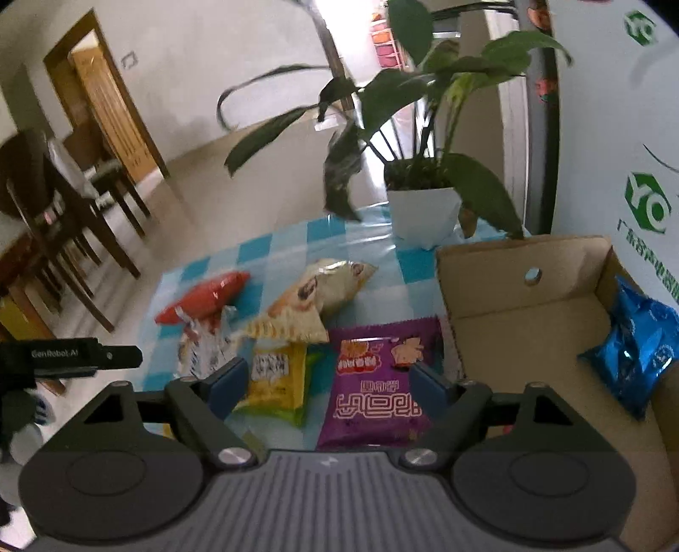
Query: distance from the surface at (147, 251) to the yellow pack near (276, 374)? Reply in plain English.
Result: Approximately 1.44 metres.
Query: What is the Euclidean distance between the cardboard box near (522, 306) and the surface at (124, 114)? Reply in plain English.
Result: Straight line: 3.66 metres.
Query: Is the distance from the camera to the surface at (111, 257) greater than the distance to the surface at (115, 142)?
Result: Nope
